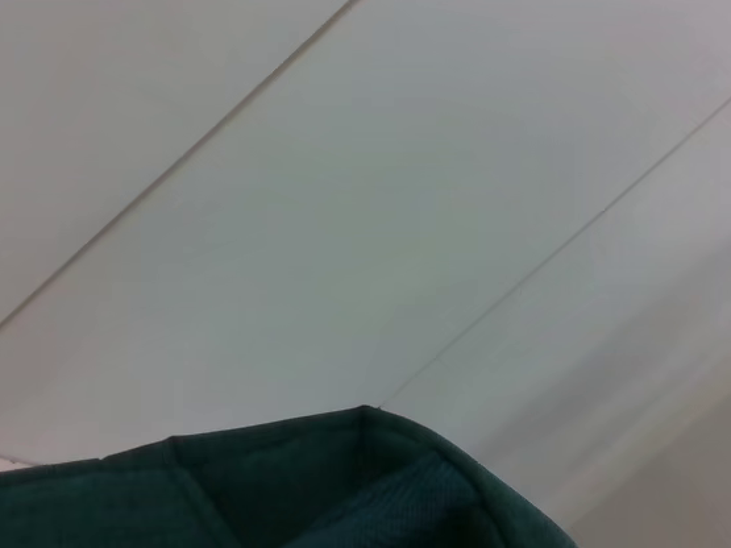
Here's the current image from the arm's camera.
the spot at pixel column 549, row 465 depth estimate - 1230 mm
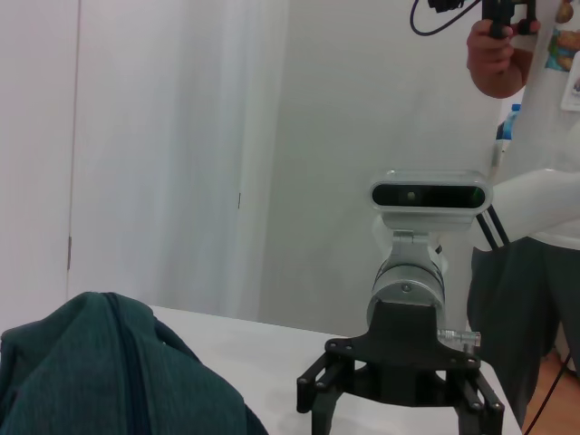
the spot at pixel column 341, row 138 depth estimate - 1822 mm
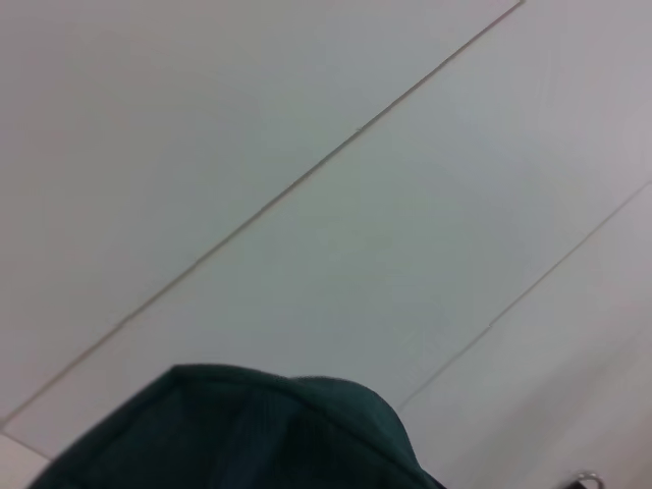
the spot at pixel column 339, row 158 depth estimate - 505 mm
